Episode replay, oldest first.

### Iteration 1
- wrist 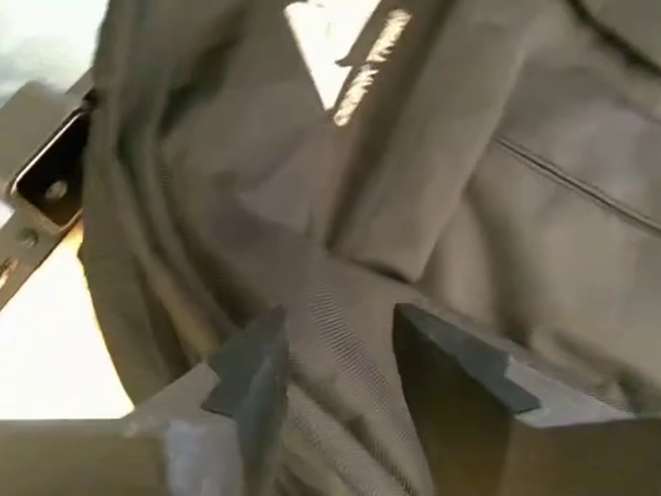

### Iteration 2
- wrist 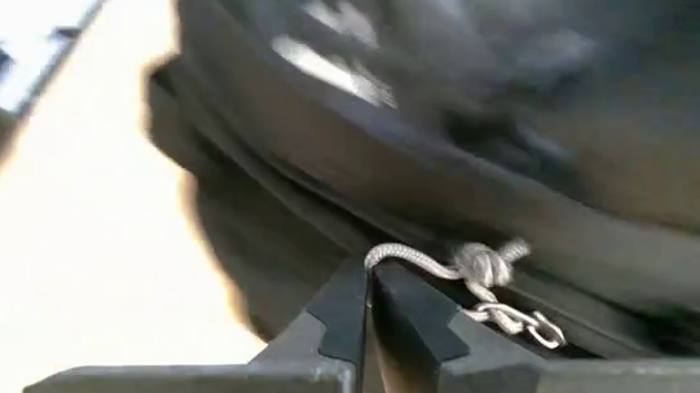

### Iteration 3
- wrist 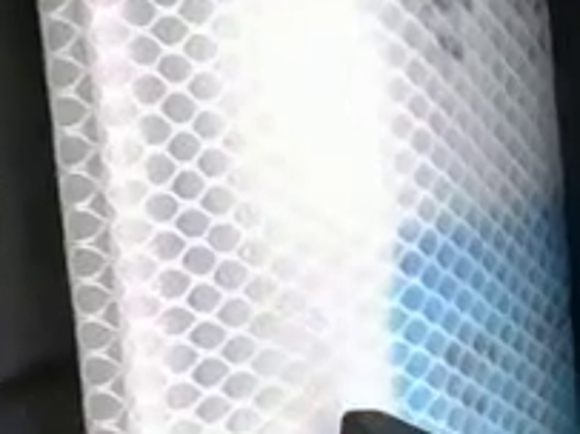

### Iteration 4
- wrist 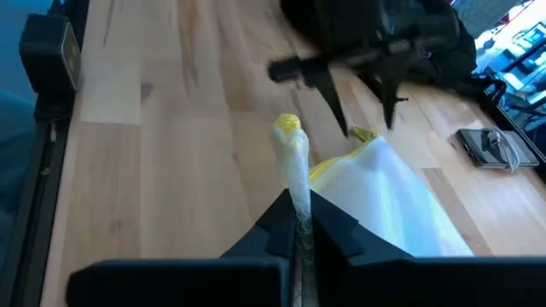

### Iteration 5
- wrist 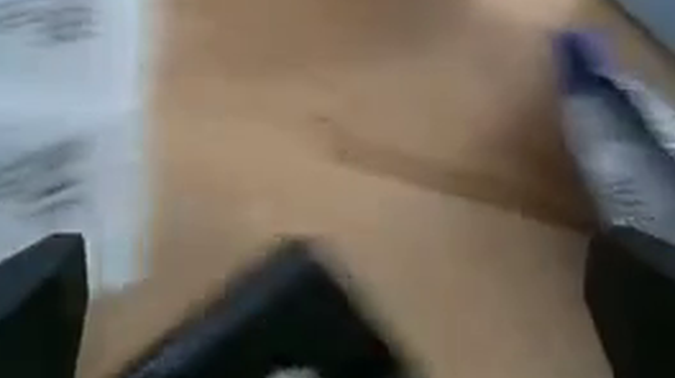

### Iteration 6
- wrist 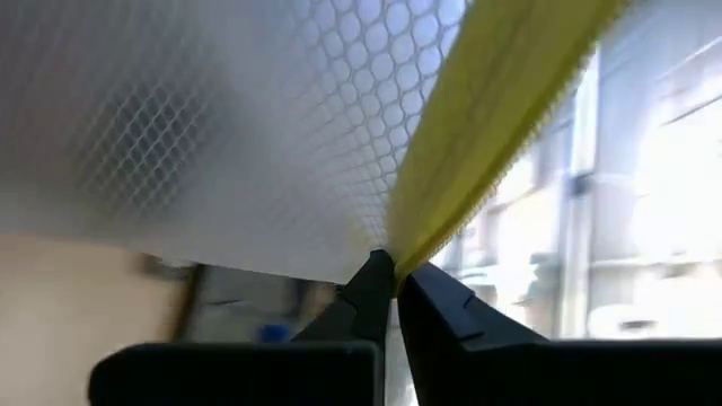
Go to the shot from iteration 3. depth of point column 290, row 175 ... 115 millimeters
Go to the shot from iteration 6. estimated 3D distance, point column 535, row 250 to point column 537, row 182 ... 731 millimeters
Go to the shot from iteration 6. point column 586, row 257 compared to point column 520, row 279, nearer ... Point column 586, row 257
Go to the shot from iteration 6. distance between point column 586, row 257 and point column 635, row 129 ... 1096 millimeters
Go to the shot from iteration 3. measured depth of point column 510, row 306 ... 141 millimeters
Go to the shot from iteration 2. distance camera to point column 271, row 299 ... 183 millimeters
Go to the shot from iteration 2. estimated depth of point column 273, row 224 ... 193 millimeters
